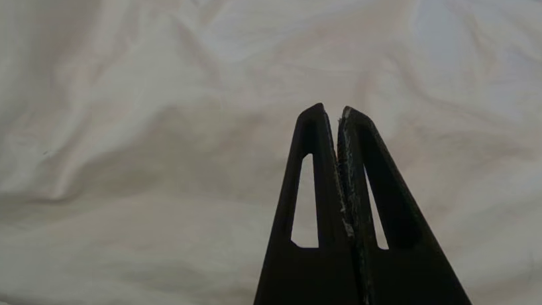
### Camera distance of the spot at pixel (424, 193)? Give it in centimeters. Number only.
26.2

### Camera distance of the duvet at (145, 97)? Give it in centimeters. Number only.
31.0

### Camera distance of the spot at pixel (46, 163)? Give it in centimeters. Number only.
30.0

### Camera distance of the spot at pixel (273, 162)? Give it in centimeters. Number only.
27.6

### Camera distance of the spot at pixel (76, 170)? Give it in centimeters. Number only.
29.6

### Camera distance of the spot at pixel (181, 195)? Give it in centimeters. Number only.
28.4

